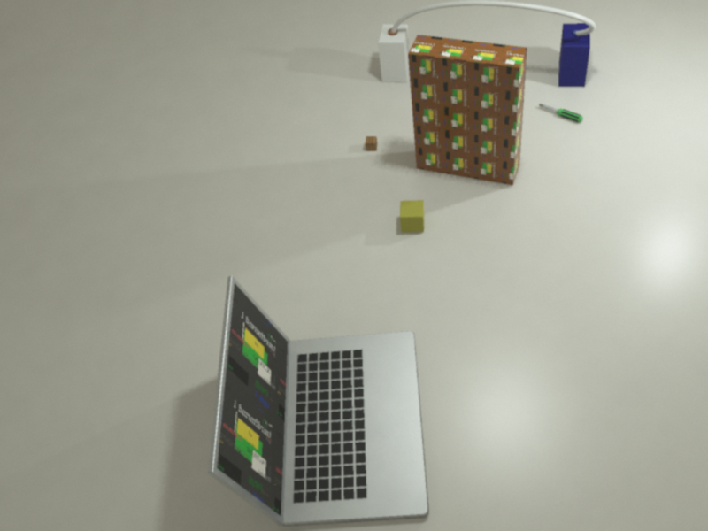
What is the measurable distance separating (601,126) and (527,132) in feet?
0.488

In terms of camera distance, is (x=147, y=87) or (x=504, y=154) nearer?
(x=504, y=154)

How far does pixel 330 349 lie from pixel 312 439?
0.556 ft

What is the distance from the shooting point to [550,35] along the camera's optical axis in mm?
1851

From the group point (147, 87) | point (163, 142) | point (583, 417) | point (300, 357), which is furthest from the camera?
point (147, 87)

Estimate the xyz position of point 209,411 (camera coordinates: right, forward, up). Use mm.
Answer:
(-241, 1327, -243)

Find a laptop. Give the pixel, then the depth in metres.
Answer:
[317,421], 1.278 metres

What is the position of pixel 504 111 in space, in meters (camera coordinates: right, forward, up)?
(0.271, 1.432, 0.277)

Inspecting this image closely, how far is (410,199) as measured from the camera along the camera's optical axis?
157.7 centimetres

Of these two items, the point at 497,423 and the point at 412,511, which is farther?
the point at 497,423

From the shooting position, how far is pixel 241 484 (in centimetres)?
109.4

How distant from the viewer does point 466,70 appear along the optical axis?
1392mm

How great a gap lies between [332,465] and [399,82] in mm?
935

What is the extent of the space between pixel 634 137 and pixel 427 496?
0.871 metres

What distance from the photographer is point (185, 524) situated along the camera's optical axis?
1.209m

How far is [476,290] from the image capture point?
55.86 inches

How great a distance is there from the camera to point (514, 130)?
1459mm

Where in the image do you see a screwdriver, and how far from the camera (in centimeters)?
(565, 113), 166.0 centimeters

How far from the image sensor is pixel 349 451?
123.8cm
